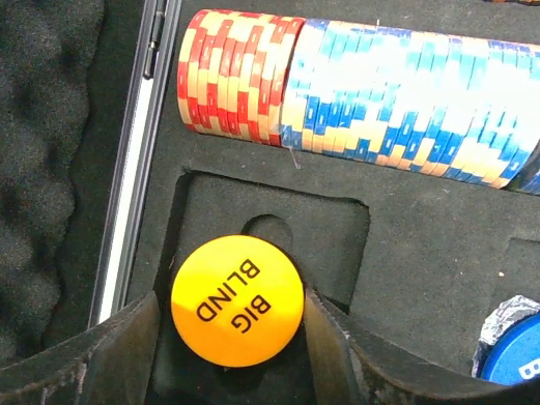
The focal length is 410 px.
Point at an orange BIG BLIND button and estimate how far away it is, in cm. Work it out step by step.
Location: (237, 296)
Opposite edges: (190, 348), (284, 254)
Size in pixels = sqrt((284 - 190)^2 + (348 - 254)^2) = 133 px
Actual size: about 4.6 cm
Depth = focal length * actual size / size in pixels = 410 * 4.6 / 133 = 14.2 cm
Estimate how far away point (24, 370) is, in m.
0.08
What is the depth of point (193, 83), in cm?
12.5
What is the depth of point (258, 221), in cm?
15.6
